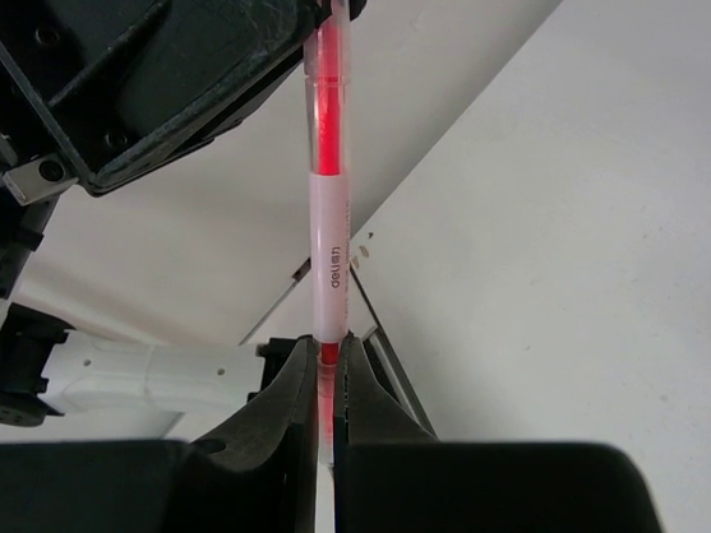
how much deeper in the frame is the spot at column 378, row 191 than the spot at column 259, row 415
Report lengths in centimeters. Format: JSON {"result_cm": 66}
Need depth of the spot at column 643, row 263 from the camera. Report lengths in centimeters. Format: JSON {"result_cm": 39}
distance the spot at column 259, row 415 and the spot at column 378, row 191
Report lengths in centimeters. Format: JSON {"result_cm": 68}
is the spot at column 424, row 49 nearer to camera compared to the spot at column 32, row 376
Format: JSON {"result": false}
